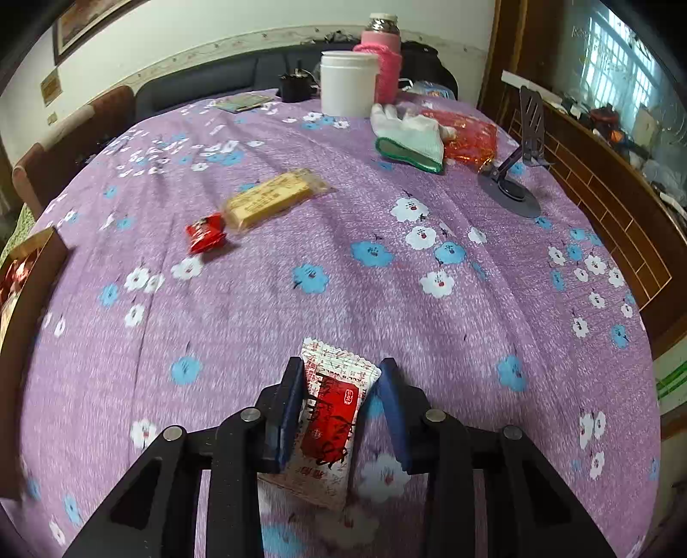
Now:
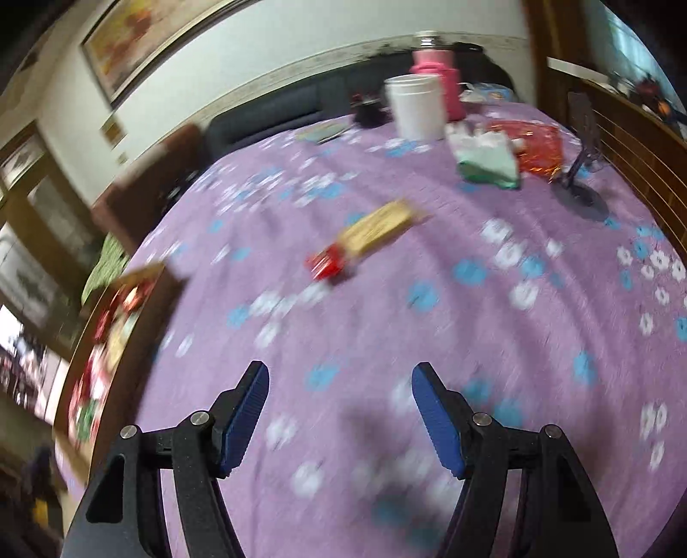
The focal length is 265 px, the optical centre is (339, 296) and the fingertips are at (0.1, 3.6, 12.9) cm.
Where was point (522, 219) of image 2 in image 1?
[441, 203]
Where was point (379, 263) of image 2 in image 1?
[265, 237]
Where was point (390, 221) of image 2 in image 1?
[285, 191]
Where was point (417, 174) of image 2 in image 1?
[329, 148]
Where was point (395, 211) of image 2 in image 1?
[292, 181]
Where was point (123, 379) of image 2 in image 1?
[10, 361]
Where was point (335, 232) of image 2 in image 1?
[224, 201]
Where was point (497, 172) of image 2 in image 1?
[418, 152]
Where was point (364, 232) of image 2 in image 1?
[252, 202]
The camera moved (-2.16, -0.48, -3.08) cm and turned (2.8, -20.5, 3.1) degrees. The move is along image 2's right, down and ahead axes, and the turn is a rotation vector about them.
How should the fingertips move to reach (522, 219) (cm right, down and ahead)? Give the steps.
In image 1: (441, 203)
Lens distortion: too large to triangulate
Depth ≈ 19.7 cm
Right of the camera ≈ 17.2 cm
Down from the camera ≈ -7.2 cm
From the fingertips = (right, down, depth) − fingertips = (17.2, -7.2, 19.7) − (0.1, 3.6, 12.9) = (17.1, -10.8, 6.8) cm
If I closed now, would that point be between the fingertips? no
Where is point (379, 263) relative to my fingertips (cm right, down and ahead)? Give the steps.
In image 1: (265, 237)
Lens distortion: too large to triangulate
Depth ≈ 22.1 cm
Right of the camera = (x − centre x) × depth ÷ focal length = (379 − 339) × 22.1 ÷ 265 = 3.3 cm
Down from the camera = (y − centre y) × depth ÷ focal length = (263 − 296) × 22.1 ÷ 265 = -2.8 cm
From the fingertips = (right, down, depth) − fingertips = (3.3, -2.8, 22.1) − (0.1, 3.6, 12.9) = (3.2, -6.4, 9.2) cm
If I closed now, would that point be between the fingertips? no
